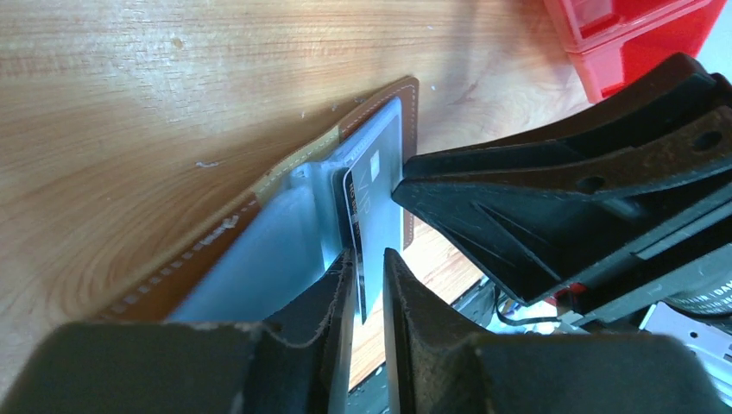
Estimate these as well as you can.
the camera and pixel [361, 139] less than 8 inches apart? Return a boolean. -> True
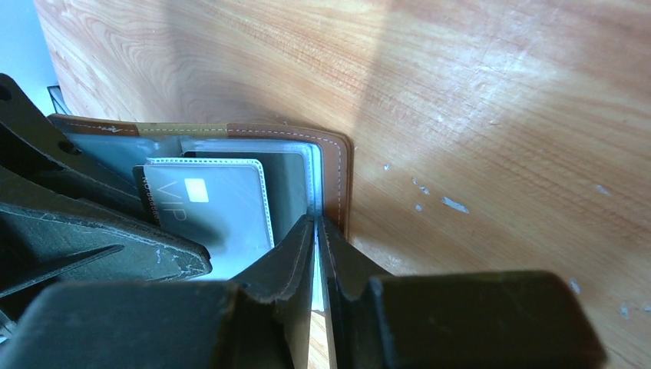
the camera and pixel [325, 214] less than 10 inches apart? Return a boolean. -> True
